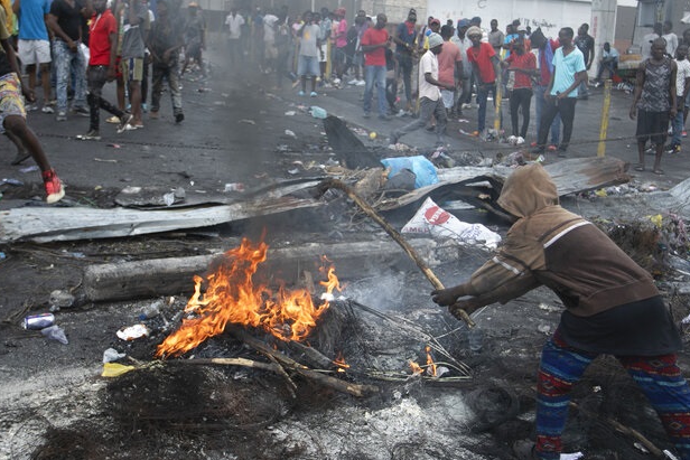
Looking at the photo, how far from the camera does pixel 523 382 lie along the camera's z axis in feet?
14.2

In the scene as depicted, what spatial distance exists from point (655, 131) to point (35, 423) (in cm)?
931

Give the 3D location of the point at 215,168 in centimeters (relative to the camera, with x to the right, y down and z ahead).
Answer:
(-153, -73, 915)

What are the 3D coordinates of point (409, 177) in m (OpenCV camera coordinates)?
(0.64, -0.52, 7.57)

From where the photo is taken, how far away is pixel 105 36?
967 cm

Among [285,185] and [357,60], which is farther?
[357,60]

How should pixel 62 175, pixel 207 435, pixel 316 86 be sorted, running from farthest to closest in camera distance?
pixel 316 86
pixel 62 175
pixel 207 435

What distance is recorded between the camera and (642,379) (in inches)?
129

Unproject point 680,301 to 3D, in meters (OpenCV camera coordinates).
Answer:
(2.60, 0.56, 5.94)

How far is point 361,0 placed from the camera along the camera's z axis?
27192mm

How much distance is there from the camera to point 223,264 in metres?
4.94

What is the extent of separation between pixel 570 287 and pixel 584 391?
1.21 metres

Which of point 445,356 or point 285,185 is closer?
point 445,356

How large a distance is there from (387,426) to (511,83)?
30.7 ft

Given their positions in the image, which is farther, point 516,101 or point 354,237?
point 516,101

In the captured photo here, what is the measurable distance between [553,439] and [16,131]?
4402mm

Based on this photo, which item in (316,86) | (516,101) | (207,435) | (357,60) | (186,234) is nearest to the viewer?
(207,435)

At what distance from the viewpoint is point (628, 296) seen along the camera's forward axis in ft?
10.5

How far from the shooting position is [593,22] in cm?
2253

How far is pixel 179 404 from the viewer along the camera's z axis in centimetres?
377

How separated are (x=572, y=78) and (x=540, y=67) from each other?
1672mm

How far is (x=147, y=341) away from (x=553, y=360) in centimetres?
234

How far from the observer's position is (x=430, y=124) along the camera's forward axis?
1217cm
